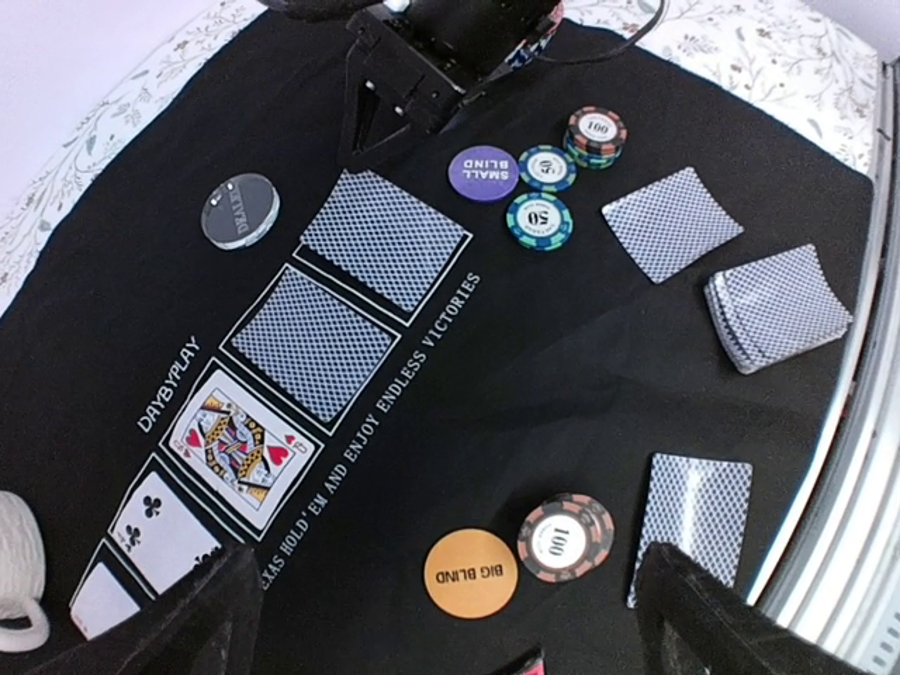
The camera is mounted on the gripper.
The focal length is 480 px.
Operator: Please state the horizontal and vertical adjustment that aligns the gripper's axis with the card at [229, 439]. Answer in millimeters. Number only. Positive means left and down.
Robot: [+129, +82]
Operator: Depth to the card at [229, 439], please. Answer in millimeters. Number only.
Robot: 259
